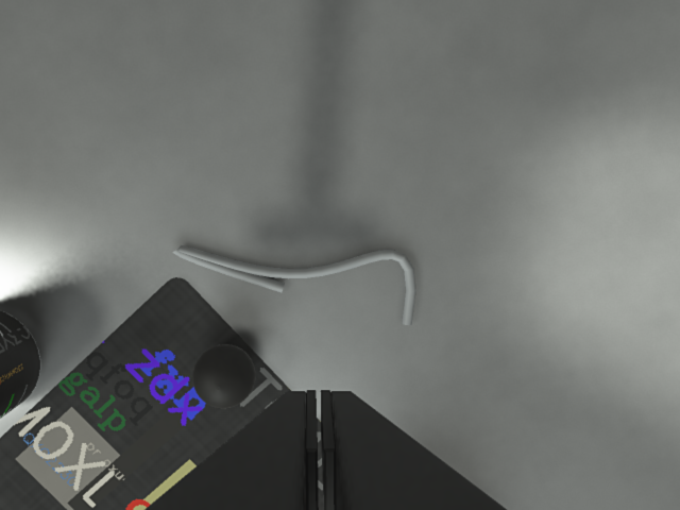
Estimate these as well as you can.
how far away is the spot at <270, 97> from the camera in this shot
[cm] Roughly 31.5 cm from the viewpoint.
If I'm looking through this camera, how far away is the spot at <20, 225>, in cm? It's roughly 31.7 cm from the lens.
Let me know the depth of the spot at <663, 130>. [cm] Looks like 33.1 cm.
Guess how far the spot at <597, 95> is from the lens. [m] The spot at <597, 95> sits about 0.326 m away.
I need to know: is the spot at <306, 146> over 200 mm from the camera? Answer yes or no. Yes
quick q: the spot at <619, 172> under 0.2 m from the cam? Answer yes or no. No
